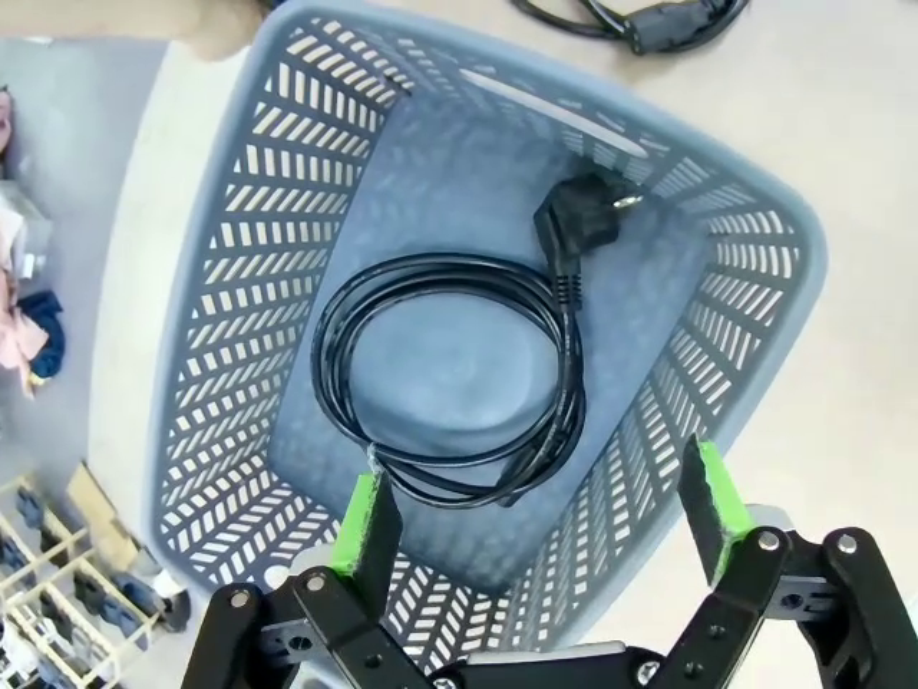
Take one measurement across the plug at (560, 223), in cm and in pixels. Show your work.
Actual size ≈ 3.5 cm
Endpoints: (538, 211), (600, 246)
Size in the image = √((600 − 538)² + (246 − 211)²) = 71 px
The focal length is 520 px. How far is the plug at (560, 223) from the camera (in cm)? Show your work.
Depth = focal length × actual size ÷ size in the image = 520 × 3.5 ÷ 71 = 25.6 cm
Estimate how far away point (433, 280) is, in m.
0.293
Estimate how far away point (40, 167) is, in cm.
154.9
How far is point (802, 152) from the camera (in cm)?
23.1
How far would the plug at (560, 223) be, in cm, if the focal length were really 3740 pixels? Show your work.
Depth = focal length × actual size ÷ size in the image = 3740 × 3.5 ÷ 71 = 184.4 cm
